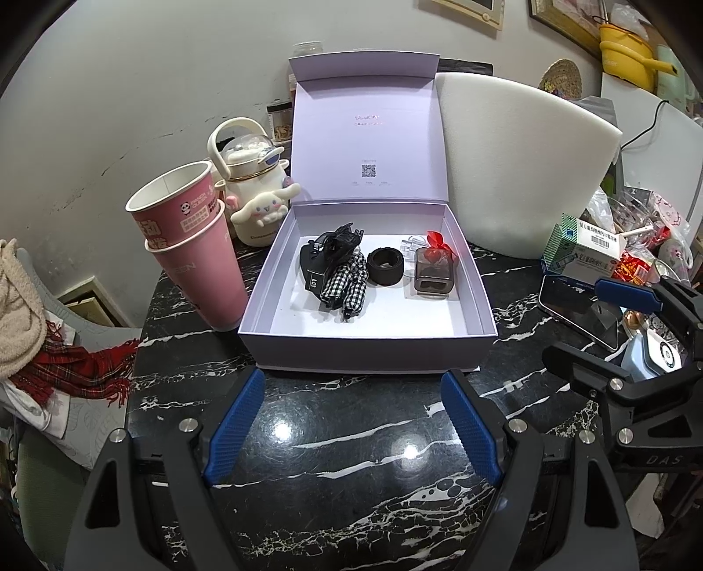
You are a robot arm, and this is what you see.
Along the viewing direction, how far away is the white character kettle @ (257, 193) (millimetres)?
about 318 millimetres
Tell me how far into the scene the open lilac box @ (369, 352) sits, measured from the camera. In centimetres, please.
about 22.0 centimetres
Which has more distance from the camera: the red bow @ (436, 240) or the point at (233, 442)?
the red bow @ (436, 240)
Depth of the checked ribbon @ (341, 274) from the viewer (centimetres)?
about 28.7 centimetres
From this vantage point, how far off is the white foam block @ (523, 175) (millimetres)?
about 270 millimetres
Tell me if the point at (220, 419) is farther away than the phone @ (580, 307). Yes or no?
no
